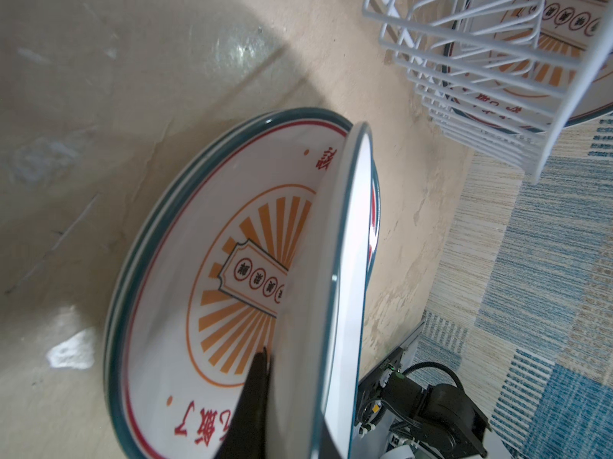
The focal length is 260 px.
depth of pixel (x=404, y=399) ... 45 cm
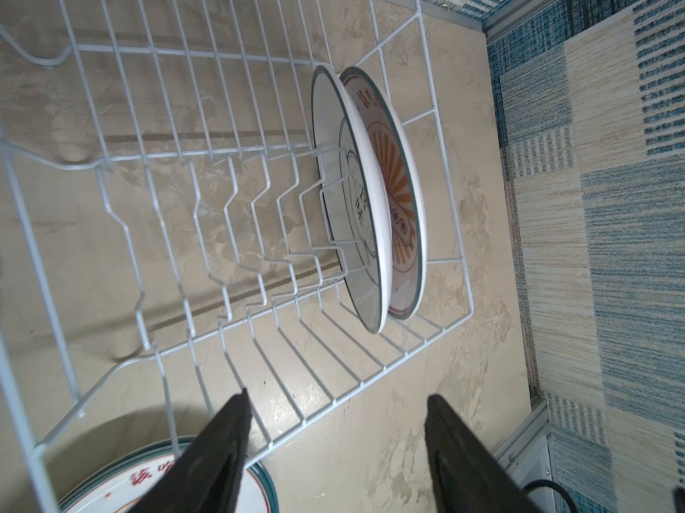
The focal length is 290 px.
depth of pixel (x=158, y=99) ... 25 cm
